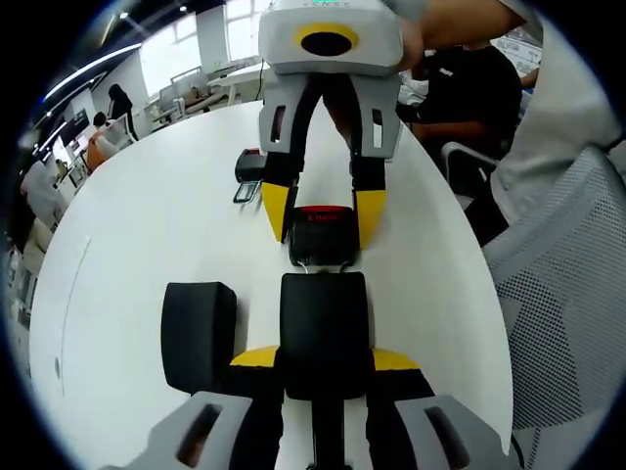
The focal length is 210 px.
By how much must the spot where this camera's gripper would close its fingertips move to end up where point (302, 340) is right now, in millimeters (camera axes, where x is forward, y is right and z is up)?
(-18, -13, 12)

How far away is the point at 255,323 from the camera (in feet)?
0.432

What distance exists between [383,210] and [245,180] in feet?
0.494

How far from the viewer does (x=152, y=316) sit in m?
0.126

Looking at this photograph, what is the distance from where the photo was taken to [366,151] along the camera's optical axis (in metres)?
0.126

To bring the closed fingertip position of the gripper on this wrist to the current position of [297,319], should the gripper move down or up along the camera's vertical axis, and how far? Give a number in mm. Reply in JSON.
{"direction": "up", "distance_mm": 22}

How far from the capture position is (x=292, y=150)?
0.439ft

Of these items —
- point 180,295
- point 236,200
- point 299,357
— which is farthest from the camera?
point 236,200

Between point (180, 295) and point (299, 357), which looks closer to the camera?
point (299, 357)

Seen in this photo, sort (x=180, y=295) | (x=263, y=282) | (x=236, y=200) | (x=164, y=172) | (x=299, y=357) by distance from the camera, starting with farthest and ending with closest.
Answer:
1. (x=164, y=172)
2. (x=236, y=200)
3. (x=263, y=282)
4. (x=180, y=295)
5. (x=299, y=357)

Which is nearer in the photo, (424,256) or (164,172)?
(424,256)

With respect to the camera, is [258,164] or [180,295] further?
[258,164]

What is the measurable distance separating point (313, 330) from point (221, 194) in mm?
183

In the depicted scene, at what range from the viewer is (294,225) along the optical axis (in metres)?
0.151

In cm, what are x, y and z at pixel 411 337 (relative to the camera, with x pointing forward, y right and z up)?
(12.6, 6.3, -6.2)

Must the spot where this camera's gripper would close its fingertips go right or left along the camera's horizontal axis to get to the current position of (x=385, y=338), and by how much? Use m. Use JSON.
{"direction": "right", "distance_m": 0.040}

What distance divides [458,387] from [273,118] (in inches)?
9.20

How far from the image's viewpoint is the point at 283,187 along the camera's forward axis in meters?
0.142

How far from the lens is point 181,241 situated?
170mm

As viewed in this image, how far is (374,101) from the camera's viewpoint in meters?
0.109

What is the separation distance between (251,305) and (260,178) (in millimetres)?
138

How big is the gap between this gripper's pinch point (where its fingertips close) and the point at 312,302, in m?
0.032

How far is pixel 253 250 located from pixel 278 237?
2.4cm

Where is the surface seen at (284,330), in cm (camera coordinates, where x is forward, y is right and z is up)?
(10.1, -1.9, -4.2)

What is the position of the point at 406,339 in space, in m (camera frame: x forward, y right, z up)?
(0.126, 0.059, -0.063)

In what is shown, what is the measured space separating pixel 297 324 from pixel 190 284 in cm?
8.2

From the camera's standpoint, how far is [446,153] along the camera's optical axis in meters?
0.530
